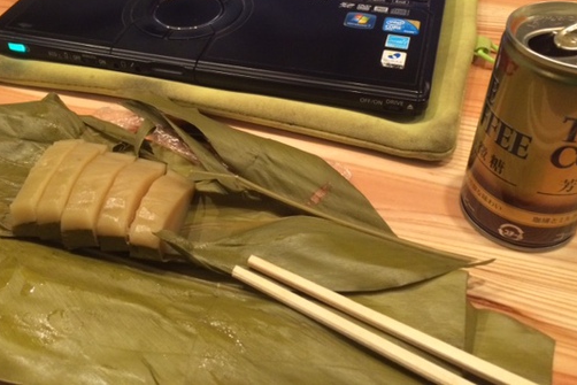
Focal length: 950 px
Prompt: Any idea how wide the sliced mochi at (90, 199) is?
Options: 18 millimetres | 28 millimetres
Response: 18 millimetres

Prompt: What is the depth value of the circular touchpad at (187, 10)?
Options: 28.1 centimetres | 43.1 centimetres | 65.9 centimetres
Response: 65.9 centimetres

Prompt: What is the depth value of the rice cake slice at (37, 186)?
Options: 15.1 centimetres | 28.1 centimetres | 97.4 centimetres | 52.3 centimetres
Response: 52.3 centimetres

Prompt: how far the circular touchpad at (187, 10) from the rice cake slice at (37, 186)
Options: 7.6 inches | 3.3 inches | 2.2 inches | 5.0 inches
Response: 7.6 inches

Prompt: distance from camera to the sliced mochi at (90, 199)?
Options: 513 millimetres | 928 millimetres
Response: 513 millimetres

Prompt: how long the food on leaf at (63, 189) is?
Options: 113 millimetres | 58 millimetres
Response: 58 millimetres

